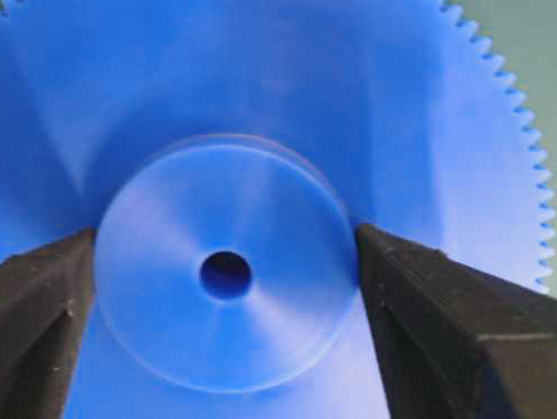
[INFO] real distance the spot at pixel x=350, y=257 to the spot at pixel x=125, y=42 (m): 0.07
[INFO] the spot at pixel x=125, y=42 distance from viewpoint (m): 0.15
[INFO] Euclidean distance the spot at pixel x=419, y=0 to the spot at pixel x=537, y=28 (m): 0.03
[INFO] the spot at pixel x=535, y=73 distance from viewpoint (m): 0.17
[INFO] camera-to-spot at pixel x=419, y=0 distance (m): 0.15
